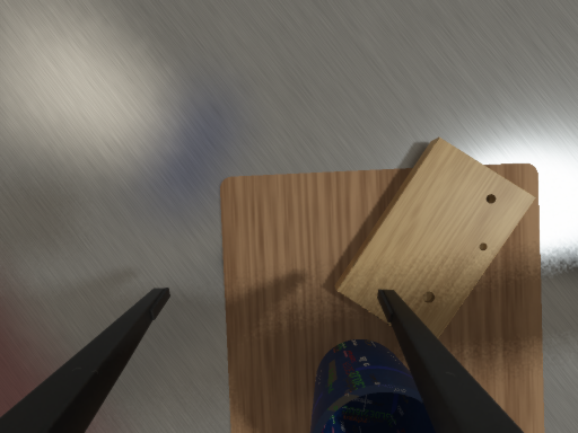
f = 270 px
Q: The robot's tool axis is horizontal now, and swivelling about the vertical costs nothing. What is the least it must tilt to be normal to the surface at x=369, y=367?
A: 6 deg
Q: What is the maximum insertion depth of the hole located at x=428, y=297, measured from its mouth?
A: 0.3 cm
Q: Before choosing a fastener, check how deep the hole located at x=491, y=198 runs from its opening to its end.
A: 0.6 cm
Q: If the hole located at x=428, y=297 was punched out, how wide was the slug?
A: 0.7 cm
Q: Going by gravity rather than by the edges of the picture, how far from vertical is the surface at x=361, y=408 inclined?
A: 90 deg
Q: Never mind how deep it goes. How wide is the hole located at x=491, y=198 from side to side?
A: 0.6 cm
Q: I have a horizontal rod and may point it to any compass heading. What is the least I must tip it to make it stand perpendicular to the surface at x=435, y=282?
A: 90 deg
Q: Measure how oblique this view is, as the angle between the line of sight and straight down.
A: 3 deg
